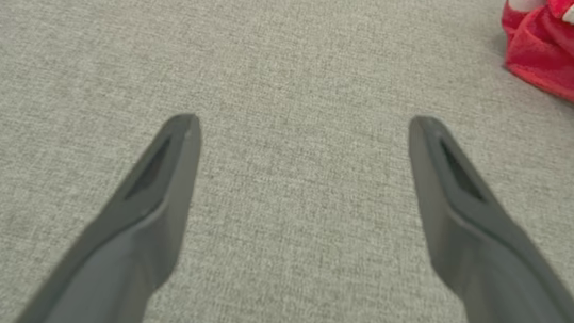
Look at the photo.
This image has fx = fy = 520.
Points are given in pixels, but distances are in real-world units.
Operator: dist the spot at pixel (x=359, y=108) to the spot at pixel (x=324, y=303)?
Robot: The distance is about 0.088 m.
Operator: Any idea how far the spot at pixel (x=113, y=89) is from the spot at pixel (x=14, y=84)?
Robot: Around 0.038 m.
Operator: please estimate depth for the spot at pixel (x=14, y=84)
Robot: Looks like 0.199 m.
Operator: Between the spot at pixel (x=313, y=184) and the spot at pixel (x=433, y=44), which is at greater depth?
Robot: The spot at pixel (x=433, y=44) is deeper.
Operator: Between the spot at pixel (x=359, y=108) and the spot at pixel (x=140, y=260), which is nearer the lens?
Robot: The spot at pixel (x=140, y=260) is in front.
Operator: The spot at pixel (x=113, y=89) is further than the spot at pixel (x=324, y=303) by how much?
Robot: The spot at pixel (x=113, y=89) sits 0.038 m further back.
